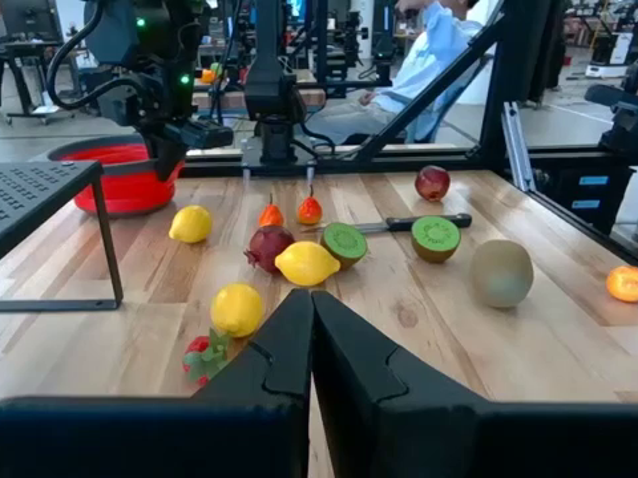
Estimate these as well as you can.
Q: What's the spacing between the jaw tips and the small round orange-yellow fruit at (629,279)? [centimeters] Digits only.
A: 40.6
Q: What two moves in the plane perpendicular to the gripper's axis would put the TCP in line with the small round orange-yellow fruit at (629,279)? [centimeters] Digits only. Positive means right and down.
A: 30.4, 10.3
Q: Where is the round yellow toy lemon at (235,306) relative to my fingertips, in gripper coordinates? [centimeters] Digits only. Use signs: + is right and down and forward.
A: -4.0, 11.0, 21.2
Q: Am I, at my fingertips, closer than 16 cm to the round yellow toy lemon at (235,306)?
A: no
